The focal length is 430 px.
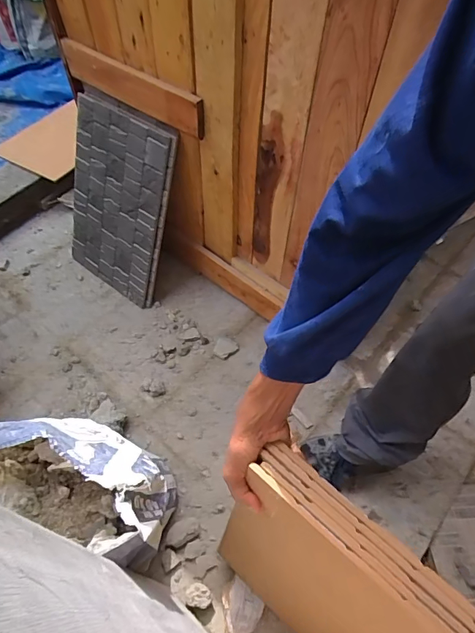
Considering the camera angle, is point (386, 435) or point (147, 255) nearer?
point (386, 435)

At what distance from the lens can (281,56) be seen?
65.1 cm

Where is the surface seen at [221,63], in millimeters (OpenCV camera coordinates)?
(-27, -432, 727)

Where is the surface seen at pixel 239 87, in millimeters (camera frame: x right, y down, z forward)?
(3, -392, 728)

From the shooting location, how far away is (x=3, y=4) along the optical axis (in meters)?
1.820

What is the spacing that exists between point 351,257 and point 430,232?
0.189ft

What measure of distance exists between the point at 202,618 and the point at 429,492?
1.654 ft

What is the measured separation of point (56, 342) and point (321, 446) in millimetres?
693

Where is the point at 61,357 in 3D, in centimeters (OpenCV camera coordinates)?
(-43.6, 10.0, 105.0)

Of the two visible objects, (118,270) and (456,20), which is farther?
(118,270)

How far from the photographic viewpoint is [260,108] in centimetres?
73.8

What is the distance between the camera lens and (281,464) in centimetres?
44.6

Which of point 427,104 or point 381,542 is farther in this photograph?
point 381,542

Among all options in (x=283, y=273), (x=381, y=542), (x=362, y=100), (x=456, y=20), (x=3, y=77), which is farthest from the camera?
(x=3, y=77)

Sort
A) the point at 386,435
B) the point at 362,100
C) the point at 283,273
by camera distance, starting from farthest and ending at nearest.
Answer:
the point at 283,273, the point at 386,435, the point at 362,100

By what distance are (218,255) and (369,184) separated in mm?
818

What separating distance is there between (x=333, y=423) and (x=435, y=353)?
0.429 meters

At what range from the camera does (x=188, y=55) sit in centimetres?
76.5

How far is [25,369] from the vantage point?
102.3 cm

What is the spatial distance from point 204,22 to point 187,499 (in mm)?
864

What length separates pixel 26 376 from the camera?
1.016 metres

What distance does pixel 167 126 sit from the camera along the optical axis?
88.1cm

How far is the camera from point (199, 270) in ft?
3.846
